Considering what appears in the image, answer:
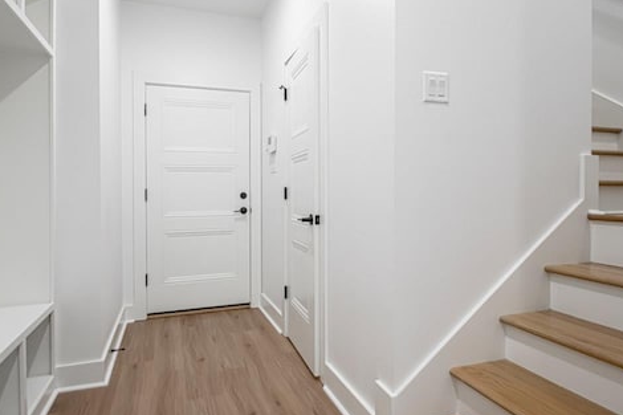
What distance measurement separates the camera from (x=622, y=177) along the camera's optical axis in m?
2.24

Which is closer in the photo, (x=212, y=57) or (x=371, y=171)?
(x=371, y=171)

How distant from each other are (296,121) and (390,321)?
1.50 meters

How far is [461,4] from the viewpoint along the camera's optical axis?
4.70 ft

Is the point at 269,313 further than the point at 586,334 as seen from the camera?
Yes

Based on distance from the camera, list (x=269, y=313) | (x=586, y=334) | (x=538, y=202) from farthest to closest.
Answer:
(x=269, y=313)
(x=538, y=202)
(x=586, y=334)

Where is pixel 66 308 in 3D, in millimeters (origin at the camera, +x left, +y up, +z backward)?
(1368, -560, -2016)

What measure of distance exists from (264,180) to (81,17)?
1825mm

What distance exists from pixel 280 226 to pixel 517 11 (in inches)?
78.8

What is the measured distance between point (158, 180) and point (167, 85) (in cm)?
84

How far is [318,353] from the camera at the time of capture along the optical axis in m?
2.11

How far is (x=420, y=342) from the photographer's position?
1430mm

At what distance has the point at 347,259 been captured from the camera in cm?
177

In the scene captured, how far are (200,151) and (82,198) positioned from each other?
1.36 meters

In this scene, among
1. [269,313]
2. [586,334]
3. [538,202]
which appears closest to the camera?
[586,334]

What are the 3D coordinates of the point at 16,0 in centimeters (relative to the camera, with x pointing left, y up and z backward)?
(126, 88, -149)

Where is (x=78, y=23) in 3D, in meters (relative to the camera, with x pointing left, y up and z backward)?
(1.31, 1.04, -1.98)

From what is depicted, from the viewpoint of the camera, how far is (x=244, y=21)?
10.9ft

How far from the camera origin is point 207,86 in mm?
3232

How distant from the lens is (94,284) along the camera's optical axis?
2.06m

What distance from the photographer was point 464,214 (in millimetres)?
1477

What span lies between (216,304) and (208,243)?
0.57 metres

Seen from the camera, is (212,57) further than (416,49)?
Yes
